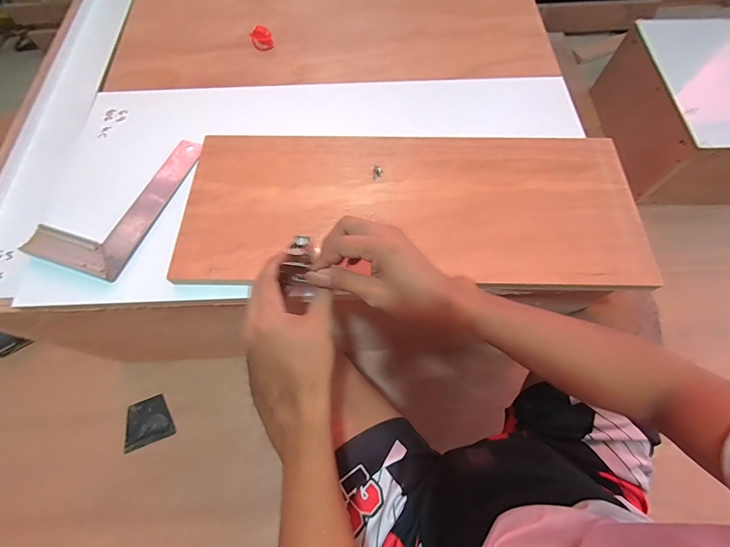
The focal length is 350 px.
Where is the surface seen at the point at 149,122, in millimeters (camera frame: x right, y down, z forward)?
(-364, -255, 584)

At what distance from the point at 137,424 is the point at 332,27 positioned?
917 millimetres

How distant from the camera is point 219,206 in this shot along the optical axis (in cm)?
47.7

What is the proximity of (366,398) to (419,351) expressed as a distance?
297 millimetres

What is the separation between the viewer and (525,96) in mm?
593

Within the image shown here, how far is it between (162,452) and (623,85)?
149.9cm

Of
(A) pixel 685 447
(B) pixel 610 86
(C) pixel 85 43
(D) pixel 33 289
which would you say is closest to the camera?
(A) pixel 685 447

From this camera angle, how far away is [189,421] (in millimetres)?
767

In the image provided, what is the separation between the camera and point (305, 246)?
355mm

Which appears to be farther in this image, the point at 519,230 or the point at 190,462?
the point at 190,462

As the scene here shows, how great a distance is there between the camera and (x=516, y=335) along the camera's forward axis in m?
0.334

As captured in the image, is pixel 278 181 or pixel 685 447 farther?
pixel 278 181

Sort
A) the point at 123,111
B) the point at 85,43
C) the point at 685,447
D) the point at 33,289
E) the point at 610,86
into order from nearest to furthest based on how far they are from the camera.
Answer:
the point at 685,447
the point at 33,289
the point at 123,111
the point at 85,43
the point at 610,86

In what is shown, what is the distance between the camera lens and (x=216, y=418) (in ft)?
2.623

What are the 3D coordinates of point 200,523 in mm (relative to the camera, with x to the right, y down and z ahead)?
(-342, 519, 718)

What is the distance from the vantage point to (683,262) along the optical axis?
0.902 meters

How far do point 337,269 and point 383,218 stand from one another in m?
0.155

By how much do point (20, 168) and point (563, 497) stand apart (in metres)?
0.864

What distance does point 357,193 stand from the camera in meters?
0.484

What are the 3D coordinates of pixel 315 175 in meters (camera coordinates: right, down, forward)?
(-0.071, -0.139, 0.494)

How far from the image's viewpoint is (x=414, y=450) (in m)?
0.462

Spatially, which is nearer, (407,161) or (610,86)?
(407,161)

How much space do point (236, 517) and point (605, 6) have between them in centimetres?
204.5
